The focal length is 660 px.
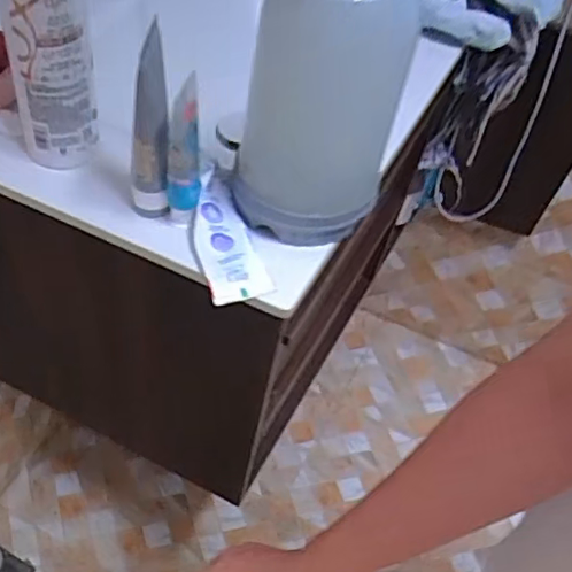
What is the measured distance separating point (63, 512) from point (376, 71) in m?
1.039

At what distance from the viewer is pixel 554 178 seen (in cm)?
127.4

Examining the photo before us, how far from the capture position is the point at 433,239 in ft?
4.867

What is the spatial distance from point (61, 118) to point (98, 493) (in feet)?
2.741

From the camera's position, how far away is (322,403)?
150.2 cm

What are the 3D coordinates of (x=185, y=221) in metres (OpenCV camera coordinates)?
(-0.098, -0.055, 0.633)

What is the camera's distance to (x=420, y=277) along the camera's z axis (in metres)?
1.537

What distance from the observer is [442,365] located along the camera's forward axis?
158.6 centimetres

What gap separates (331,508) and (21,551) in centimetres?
62.8

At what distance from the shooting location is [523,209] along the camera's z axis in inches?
51.72

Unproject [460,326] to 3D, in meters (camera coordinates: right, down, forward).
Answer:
(0.388, 0.114, 1.630)

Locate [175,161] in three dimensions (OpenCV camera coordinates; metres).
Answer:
(-0.098, -0.100, 0.585)

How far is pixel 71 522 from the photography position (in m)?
1.187

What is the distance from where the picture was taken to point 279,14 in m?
0.520

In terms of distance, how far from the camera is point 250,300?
0.591 m
